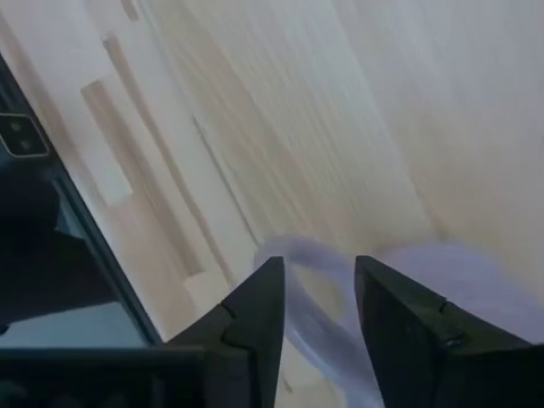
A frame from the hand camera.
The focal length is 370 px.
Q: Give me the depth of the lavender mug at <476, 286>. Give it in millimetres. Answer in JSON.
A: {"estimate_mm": 189}
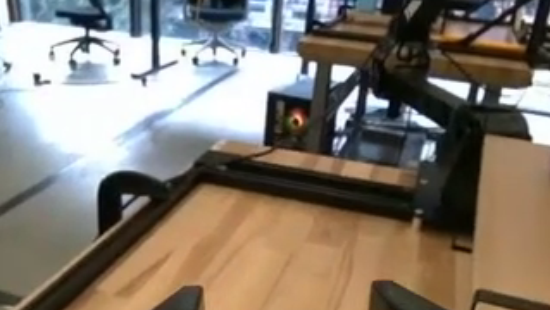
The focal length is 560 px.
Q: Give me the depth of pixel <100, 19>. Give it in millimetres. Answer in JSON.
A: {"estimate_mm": 4633}
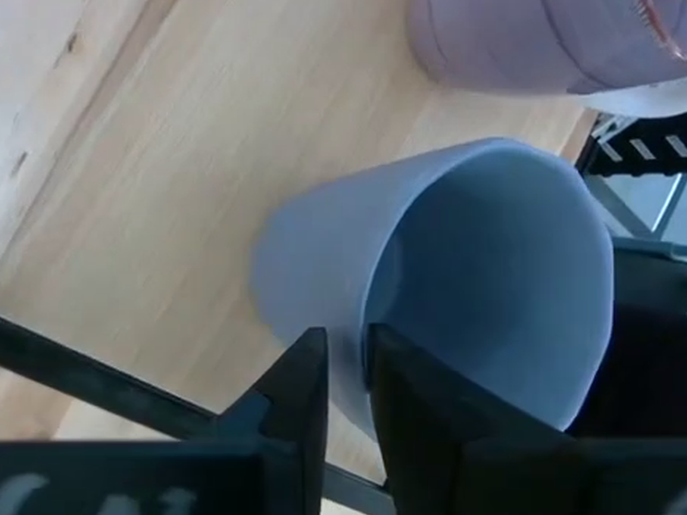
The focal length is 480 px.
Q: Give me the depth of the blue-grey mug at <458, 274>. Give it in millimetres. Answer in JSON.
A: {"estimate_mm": 172}
